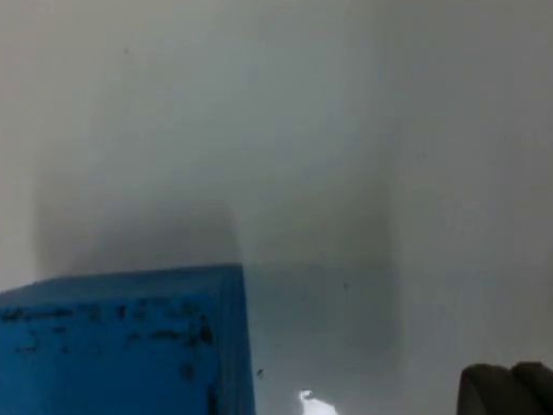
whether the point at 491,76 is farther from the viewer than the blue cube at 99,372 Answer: yep
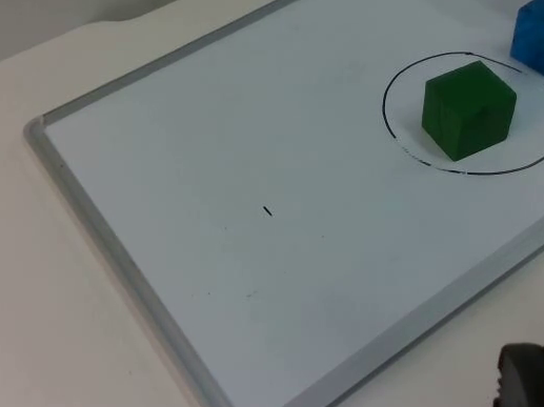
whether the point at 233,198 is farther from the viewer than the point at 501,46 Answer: nope
